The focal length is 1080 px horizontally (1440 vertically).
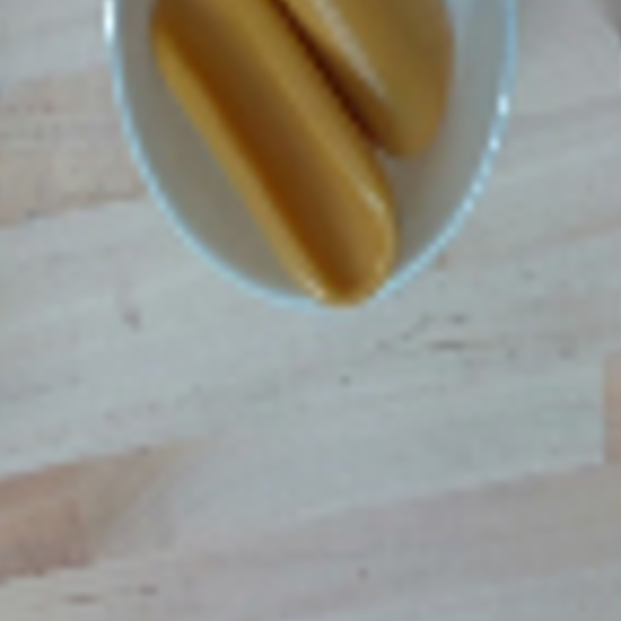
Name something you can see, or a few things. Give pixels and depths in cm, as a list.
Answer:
- white bowl (205, 188): 31.4 cm

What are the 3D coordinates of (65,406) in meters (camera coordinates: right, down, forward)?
(-0.088, 0.026, 0.398)

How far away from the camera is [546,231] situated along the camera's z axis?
1.192 feet

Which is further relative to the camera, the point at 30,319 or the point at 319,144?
the point at 30,319

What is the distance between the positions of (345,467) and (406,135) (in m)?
0.125

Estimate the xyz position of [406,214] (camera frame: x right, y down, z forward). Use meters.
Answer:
(0.029, -0.022, 0.322)

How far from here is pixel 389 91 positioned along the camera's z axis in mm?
307

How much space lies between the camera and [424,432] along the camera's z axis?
15.68 inches

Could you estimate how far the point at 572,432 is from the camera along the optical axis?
39.6cm

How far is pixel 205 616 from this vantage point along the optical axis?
43.6 centimetres

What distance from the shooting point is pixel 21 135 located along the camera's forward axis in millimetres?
356

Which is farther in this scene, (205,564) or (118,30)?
(205,564)

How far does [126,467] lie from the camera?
40.8cm

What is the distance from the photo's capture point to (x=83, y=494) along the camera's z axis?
1.357 feet

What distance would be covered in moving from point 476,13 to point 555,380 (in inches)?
4.82
